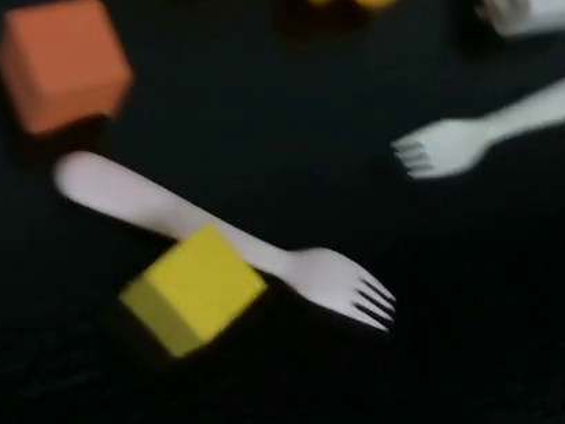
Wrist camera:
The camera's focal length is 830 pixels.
- For a person standing where the camera is and facing the same way, which hand, left or right, is farther from the pale handle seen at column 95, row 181?
- Right
- Suppose a sheet of paper hides the photo's left half. Would most of the pale handle be hidden?
- Yes
